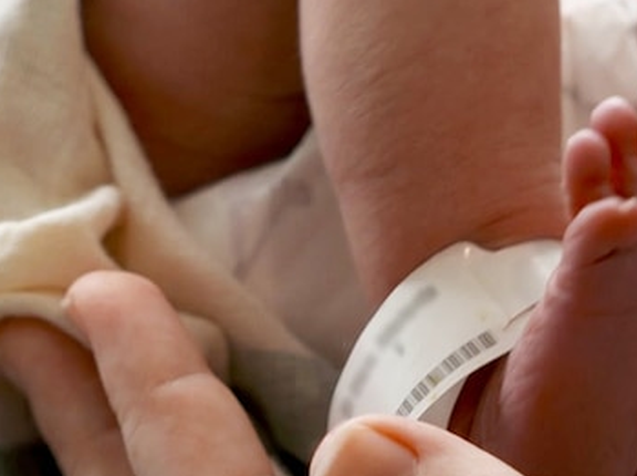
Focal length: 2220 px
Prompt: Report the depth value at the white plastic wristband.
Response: Looks like 13.9 in.

